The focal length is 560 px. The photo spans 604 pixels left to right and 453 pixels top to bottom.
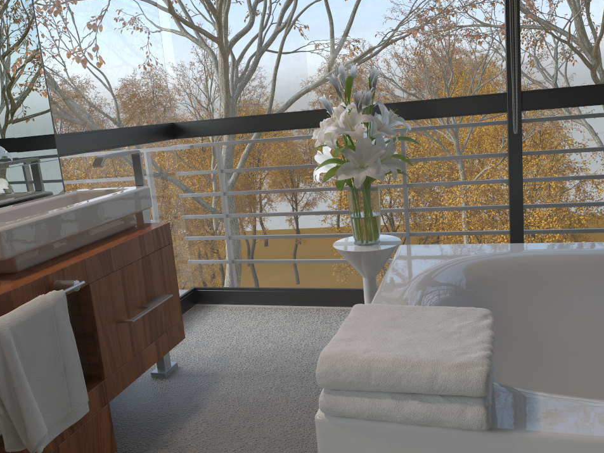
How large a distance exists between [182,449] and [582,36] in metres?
13.2

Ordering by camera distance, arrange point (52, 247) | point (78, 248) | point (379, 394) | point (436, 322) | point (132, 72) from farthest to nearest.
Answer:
point (132, 72), point (78, 248), point (52, 247), point (436, 322), point (379, 394)

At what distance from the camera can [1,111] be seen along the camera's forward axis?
197cm

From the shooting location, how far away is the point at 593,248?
6.69ft

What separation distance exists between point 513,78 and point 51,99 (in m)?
13.1

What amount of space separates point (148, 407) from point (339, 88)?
4.93ft

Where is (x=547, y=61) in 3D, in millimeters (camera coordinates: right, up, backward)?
(1776, 1194, -4052)

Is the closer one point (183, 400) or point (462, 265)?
point (462, 265)

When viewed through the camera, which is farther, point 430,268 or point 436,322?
point 430,268

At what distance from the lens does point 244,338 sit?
281cm

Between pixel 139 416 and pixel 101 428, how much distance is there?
0.40m

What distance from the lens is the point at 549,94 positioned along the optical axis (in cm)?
258

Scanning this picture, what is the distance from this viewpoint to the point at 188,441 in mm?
1966

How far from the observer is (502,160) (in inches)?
1310

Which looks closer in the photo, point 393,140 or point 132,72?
point 393,140

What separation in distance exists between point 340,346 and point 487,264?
110 cm

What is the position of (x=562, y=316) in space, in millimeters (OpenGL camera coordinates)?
(912, -315, -1978)

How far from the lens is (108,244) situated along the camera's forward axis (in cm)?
188

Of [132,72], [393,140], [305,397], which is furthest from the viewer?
[132,72]

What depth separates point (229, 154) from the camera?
1631 centimetres

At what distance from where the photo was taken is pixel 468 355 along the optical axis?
103cm

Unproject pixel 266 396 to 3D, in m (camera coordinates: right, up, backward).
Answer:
(-0.14, -0.67, -2.22)

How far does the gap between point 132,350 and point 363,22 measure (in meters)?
3.64
